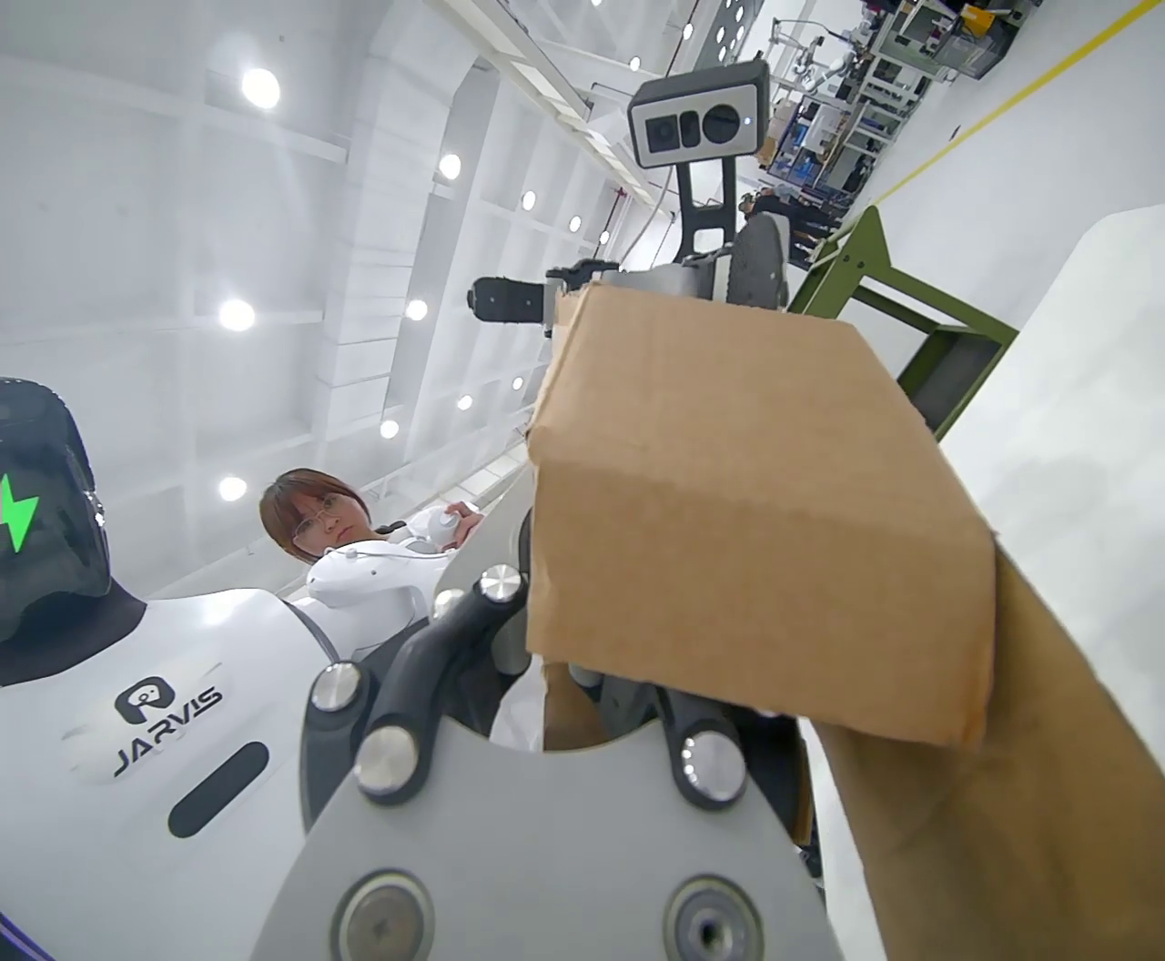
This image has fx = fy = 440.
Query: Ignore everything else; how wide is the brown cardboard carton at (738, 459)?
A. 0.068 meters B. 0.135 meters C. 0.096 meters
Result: A.
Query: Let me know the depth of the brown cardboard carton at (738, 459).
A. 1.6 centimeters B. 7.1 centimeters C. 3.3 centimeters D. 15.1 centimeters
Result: B.
